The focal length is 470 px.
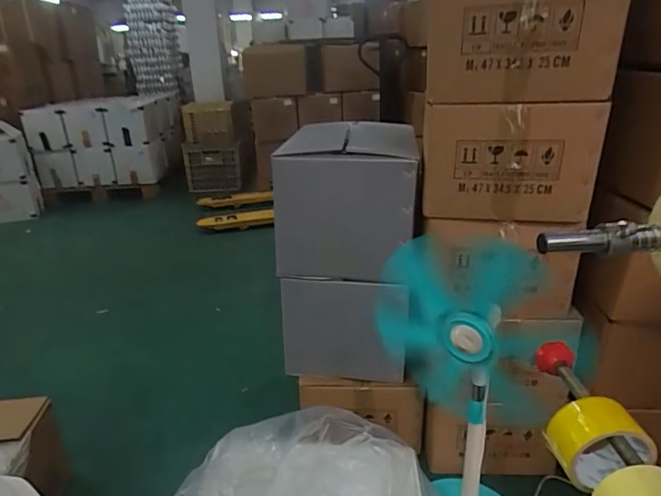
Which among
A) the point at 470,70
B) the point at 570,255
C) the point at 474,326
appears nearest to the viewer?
the point at 474,326

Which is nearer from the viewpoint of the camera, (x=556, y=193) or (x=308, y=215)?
(x=556, y=193)

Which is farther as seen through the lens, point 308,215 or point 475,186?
point 308,215

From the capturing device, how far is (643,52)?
960 millimetres

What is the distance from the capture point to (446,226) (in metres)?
1.100

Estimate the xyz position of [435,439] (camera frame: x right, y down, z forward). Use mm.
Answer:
(291, 533, 1320)

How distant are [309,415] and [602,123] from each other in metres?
0.819

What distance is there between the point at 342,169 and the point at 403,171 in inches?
5.50

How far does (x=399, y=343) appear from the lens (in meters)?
1.276

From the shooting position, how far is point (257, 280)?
2267 millimetres

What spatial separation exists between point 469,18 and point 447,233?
0.446 meters

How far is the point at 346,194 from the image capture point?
113.2cm

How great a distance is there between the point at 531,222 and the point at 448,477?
2.400 feet

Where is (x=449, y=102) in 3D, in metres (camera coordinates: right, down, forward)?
(0.254, -0.310, 1.043)

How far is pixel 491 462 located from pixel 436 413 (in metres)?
0.203

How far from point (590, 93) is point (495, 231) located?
12.65 inches

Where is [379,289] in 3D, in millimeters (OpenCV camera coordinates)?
(124, 107, 1214)

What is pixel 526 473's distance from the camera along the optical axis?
1.301 metres

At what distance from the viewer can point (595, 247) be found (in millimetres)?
345

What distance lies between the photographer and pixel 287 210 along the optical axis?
1177 millimetres

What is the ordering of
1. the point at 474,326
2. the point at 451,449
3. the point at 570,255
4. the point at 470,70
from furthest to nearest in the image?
the point at 451,449, the point at 570,255, the point at 470,70, the point at 474,326

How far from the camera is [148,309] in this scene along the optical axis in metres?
2.351

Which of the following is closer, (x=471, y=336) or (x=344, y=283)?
(x=471, y=336)
